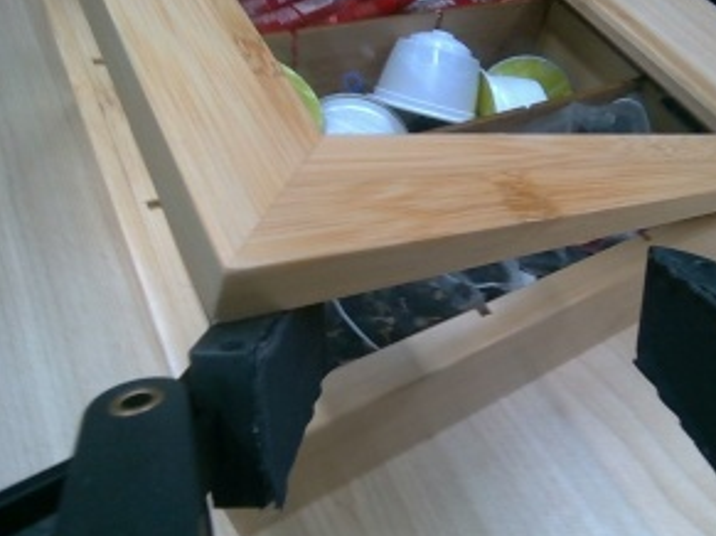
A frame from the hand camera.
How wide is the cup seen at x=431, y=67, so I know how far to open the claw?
roughly 4.0cm

